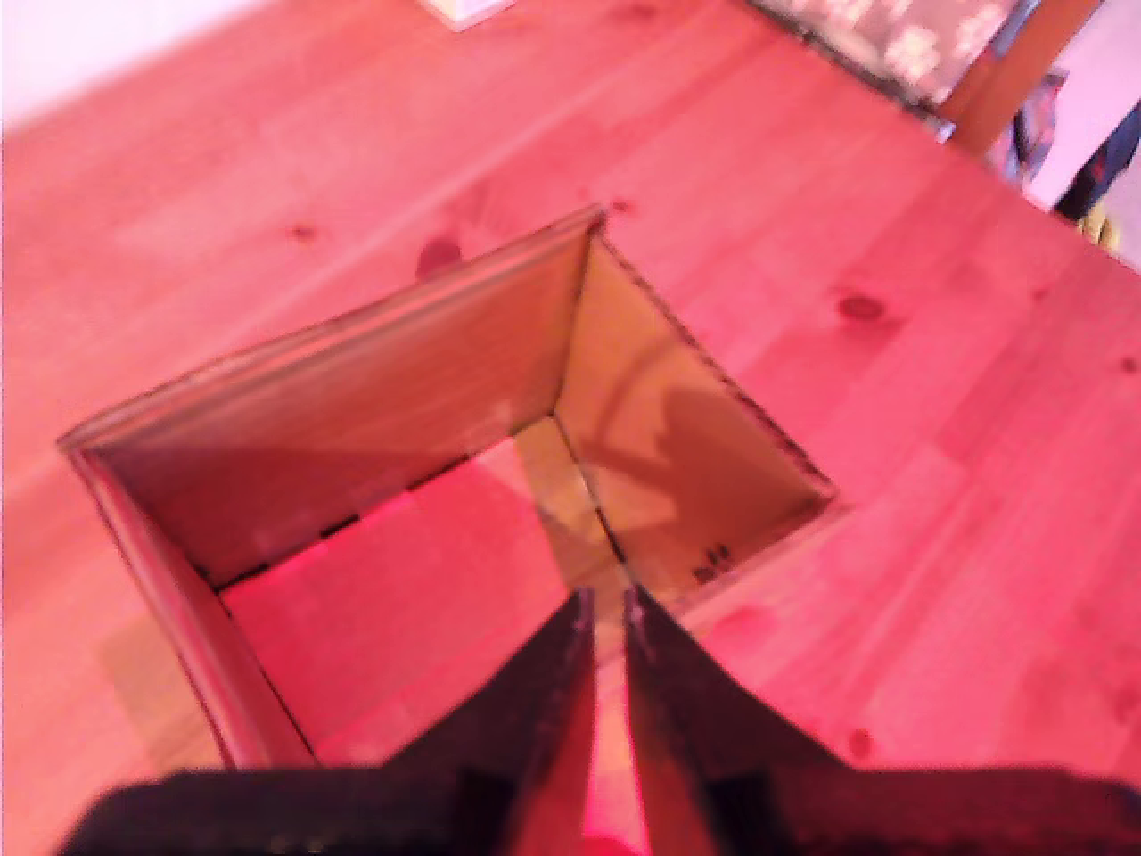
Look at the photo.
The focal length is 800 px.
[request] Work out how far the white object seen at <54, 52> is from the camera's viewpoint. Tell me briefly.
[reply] Depth: 16.4 inches.
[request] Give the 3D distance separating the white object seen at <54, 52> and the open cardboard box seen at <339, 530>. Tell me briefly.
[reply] Estimated: 12.2 inches.
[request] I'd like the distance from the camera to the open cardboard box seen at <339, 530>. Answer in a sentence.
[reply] I'd say 12.7 inches.
